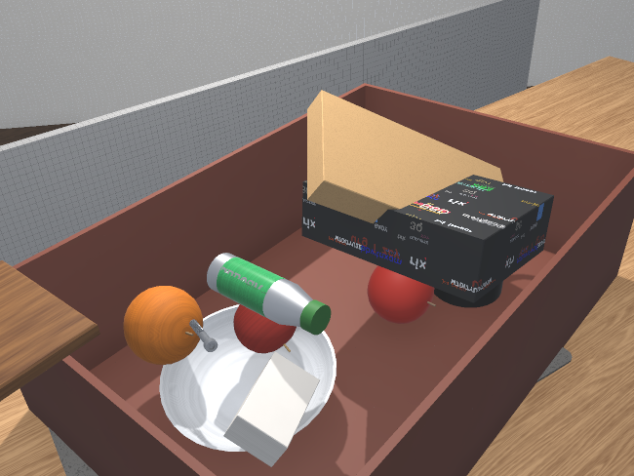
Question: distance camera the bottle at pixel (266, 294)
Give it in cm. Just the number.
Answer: 61

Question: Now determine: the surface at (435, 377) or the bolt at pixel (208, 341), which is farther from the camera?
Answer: surface at (435, 377)

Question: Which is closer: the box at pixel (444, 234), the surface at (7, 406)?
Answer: box at pixel (444, 234)

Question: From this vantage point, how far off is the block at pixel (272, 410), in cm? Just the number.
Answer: 56

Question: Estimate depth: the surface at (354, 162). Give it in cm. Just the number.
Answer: 63

